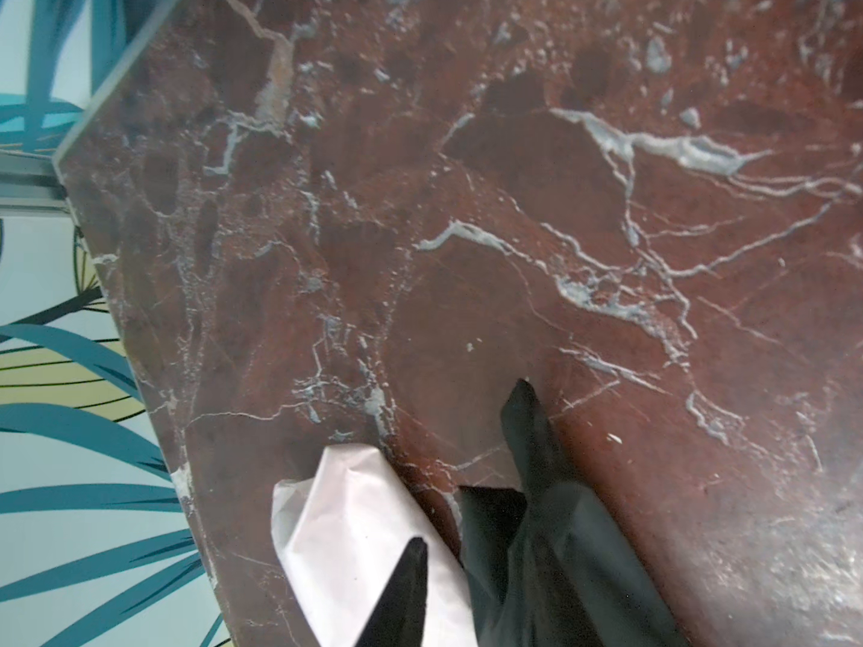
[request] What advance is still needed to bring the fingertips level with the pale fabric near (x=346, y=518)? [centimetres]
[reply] 5.1 cm.
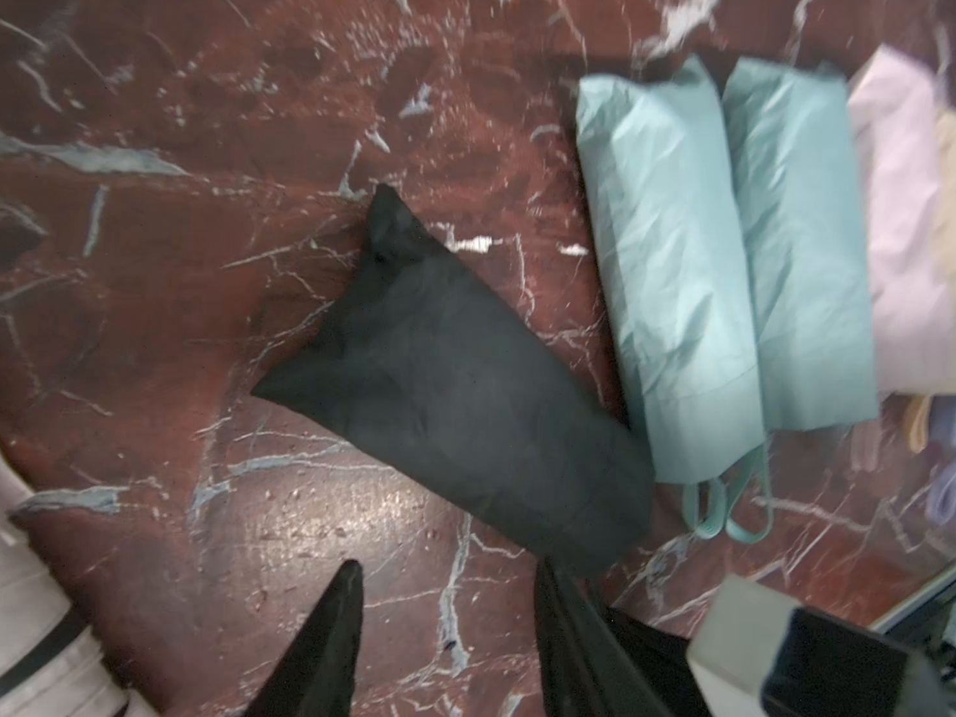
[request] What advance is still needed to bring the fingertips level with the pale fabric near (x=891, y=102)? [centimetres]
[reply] 18.8 cm.
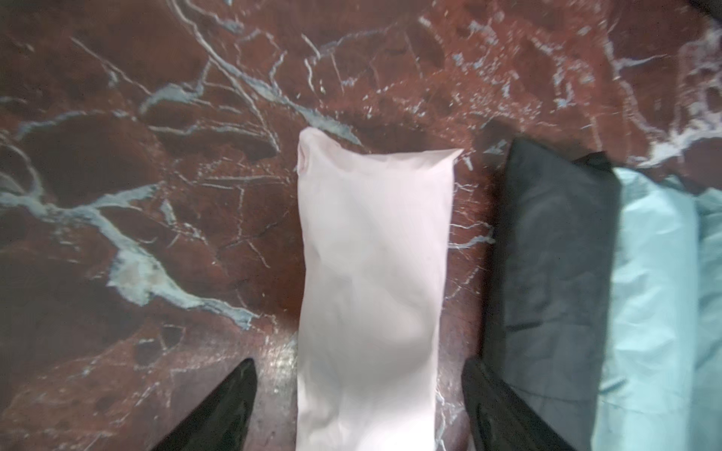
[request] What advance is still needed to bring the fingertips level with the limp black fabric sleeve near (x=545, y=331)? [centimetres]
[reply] 3.1 cm.
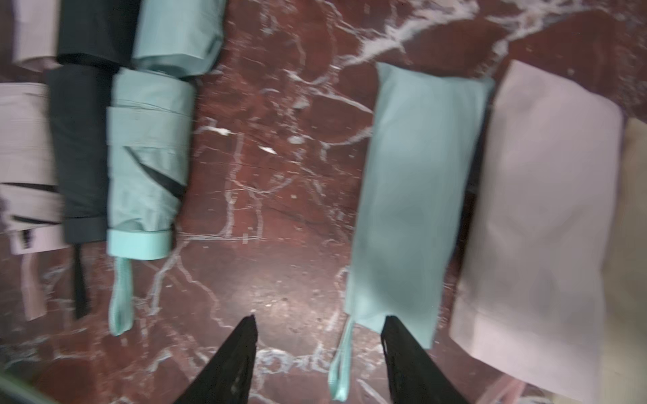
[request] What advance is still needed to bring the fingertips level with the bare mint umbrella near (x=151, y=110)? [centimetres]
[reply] 14.5 cm.
